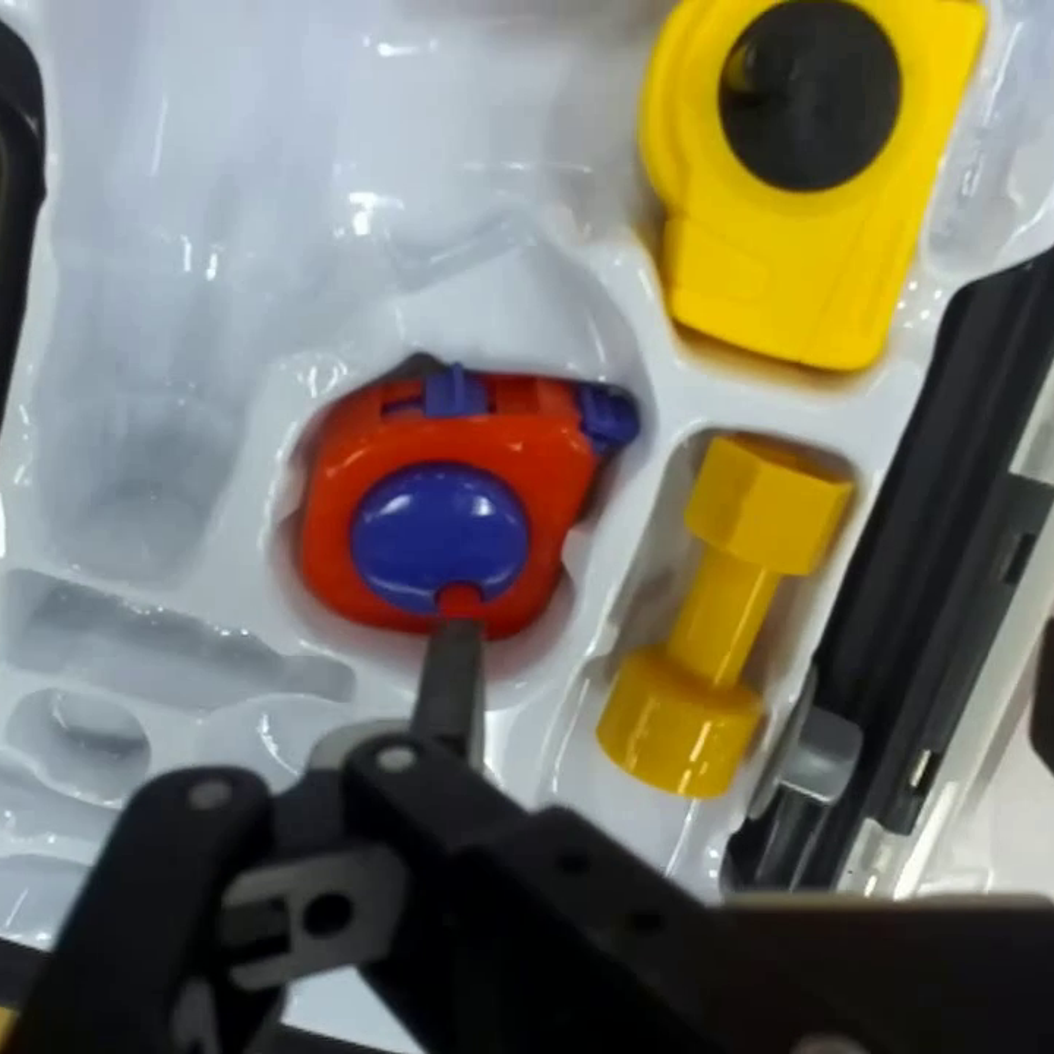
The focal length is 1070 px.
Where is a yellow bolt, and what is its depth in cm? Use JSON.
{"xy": [679, 719], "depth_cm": 19.4}
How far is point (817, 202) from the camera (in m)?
0.171
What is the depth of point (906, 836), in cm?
21.2
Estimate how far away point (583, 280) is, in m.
0.187
